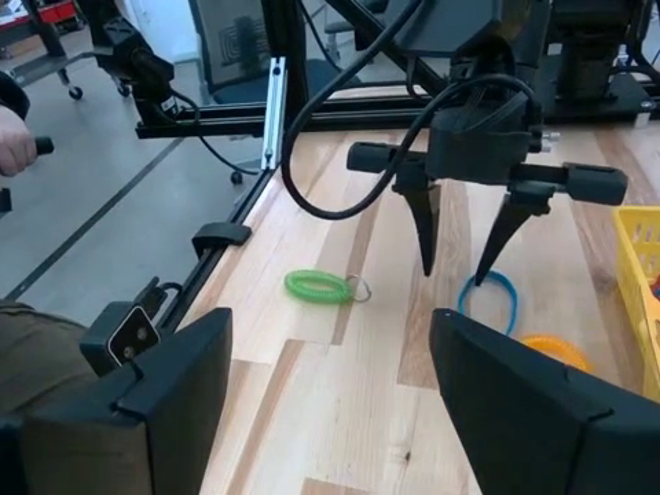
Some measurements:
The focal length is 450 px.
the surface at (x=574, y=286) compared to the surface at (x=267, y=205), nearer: The surface at (x=574, y=286).
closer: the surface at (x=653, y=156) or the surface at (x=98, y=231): The surface at (x=653, y=156).
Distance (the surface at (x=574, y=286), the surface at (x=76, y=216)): 243 cm.
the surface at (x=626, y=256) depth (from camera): 31 cm.
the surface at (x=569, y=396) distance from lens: 7 cm.
